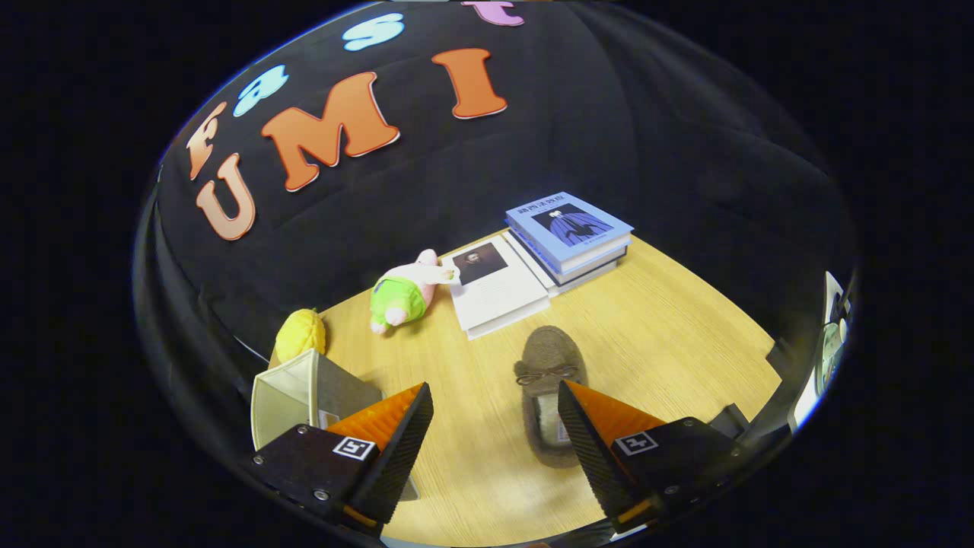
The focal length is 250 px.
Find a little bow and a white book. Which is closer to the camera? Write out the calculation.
Little bow: at (533, 377), depth: about 26.1 cm
White book: at (494, 293), depth: about 45.5 cm
Compare the depths: 26.1 < 45.5
Closer to the camera: little bow
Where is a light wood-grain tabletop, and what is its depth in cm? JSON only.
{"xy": [670, 320], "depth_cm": 32.6}
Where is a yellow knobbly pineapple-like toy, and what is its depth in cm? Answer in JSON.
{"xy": [300, 333], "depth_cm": 44.2}
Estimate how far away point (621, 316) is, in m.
0.37
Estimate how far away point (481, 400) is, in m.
0.33
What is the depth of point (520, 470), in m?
0.23
